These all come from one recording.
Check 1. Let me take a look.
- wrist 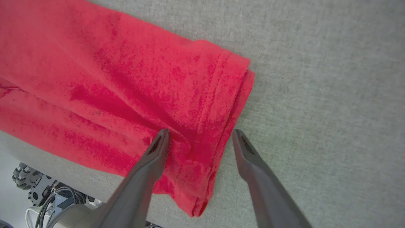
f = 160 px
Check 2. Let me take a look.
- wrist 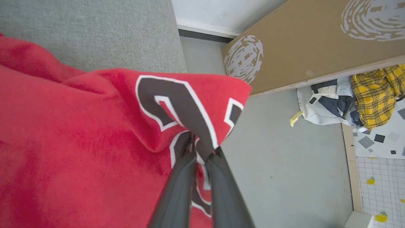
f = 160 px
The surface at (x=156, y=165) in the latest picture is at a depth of 13.8 centimetres.
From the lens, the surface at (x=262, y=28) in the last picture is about 50.8 centimetres away.
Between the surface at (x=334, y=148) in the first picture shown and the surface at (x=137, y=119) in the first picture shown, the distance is 13.7 centimetres.
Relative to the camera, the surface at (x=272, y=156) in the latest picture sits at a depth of 76.1 centimetres.
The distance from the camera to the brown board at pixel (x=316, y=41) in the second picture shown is 39.0 centimetres.
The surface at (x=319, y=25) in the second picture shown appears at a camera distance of 38.0 centimetres.
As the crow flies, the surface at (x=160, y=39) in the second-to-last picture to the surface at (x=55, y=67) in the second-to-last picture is 10.0 centimetres.
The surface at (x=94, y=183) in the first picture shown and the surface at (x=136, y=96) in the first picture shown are 11.8 centimetres apart.
